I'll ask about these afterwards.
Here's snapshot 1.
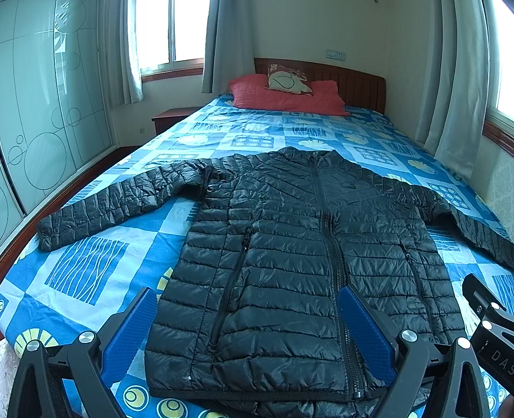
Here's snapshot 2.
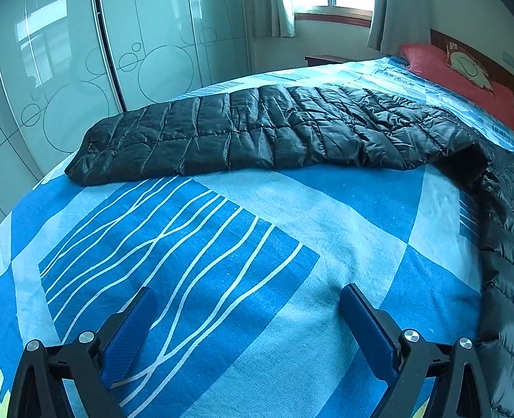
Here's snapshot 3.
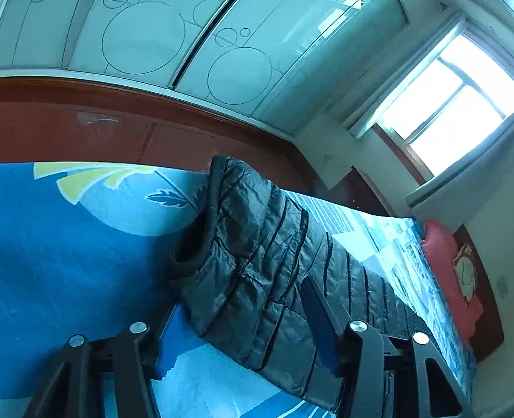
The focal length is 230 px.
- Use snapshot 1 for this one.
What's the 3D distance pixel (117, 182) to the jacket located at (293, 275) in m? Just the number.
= 0.513
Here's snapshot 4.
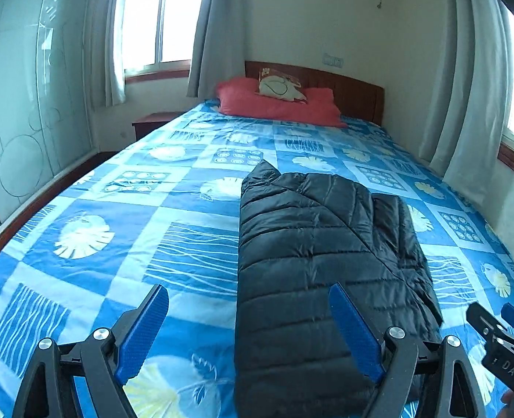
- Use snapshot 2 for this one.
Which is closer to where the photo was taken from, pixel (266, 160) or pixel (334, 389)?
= pixel (334, 389)
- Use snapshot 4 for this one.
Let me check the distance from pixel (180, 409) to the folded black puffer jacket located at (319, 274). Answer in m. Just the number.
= 0.212
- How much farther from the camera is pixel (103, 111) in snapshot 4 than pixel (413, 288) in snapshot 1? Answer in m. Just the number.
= 1.463
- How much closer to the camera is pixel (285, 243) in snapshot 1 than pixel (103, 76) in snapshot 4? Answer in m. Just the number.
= 1.141
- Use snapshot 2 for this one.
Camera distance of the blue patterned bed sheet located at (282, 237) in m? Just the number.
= 0.129
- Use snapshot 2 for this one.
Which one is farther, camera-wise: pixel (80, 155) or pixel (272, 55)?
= pixel (272, 55)
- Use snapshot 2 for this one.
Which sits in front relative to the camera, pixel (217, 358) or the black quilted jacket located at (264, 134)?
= pixel (217, 358)
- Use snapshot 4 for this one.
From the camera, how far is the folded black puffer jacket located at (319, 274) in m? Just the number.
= 0.224
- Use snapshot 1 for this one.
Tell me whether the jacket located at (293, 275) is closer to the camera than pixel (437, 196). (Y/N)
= Y
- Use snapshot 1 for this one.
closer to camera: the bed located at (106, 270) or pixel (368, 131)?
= bed located at (106, 270)
